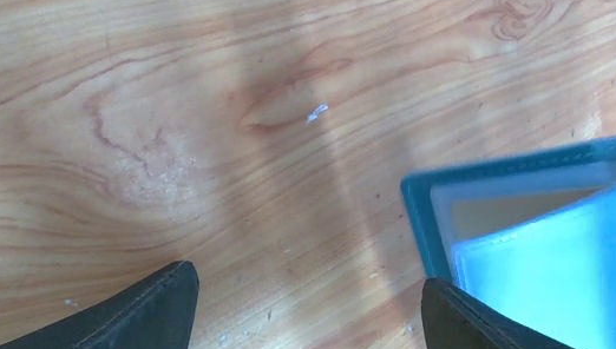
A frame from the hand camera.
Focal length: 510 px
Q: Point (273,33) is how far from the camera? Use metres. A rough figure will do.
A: Roughly 0.16 metres from the viewpoint.
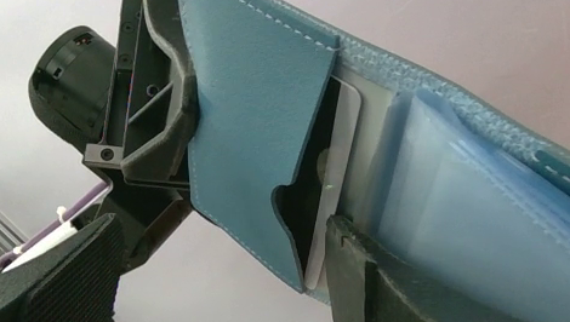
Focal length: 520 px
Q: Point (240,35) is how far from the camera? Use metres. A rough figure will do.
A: Roughly 0.14 metres from the viewpoint.
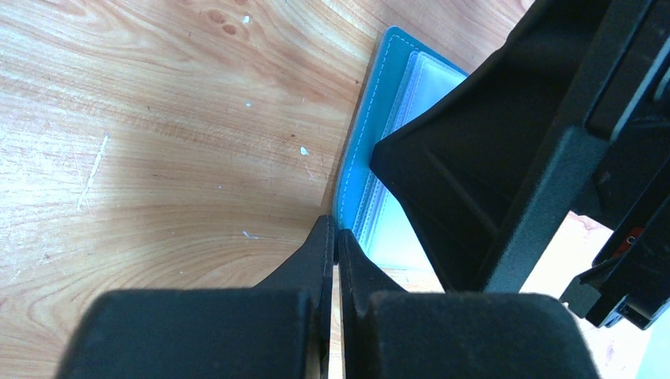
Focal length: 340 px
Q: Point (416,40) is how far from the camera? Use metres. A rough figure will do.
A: Roughly 0.15 metres from the viewpoint.
